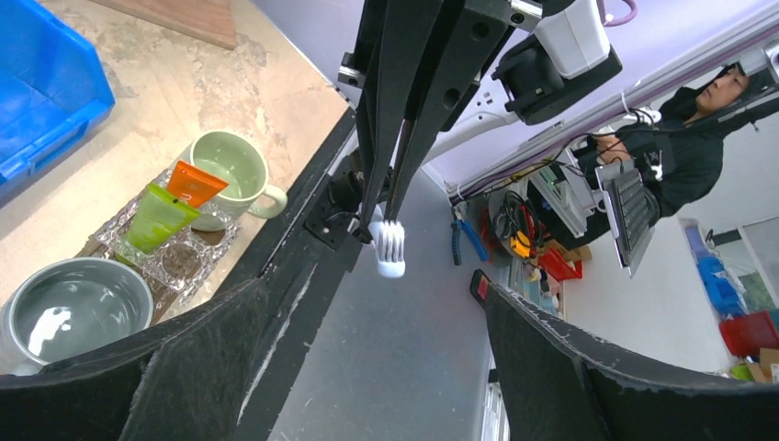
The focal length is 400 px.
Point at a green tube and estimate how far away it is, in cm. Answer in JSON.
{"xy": [166, 215], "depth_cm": 34.1}
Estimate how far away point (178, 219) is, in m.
0.343
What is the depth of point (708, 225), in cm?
283.3
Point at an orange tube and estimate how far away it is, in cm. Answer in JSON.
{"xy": [196, 186], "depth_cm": 36.4}
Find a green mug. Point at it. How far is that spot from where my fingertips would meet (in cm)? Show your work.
Where the fingertips would meet: at (375, 288), depth ≈ 14.8 cm
Green mug: at (220, 152), depth ≈ 48.8 cm
Ahead = object depth − fingertip depth = 48.8 − 14.8 = 34.0 cm
Right of the fingertips ≈ -20.9 cm
Down from the fingertips ≈ -11.1 cm
Distance = √(ahead² + right² + down²) = √(34.0² + (-20.9)² + (-11.1)²) = 41.4 cm
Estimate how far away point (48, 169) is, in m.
0.424
